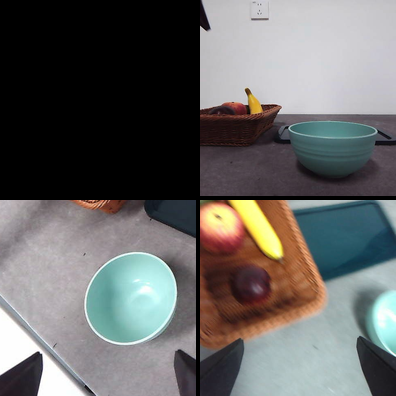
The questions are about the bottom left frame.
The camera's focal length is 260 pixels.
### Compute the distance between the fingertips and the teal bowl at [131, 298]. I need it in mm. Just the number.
251

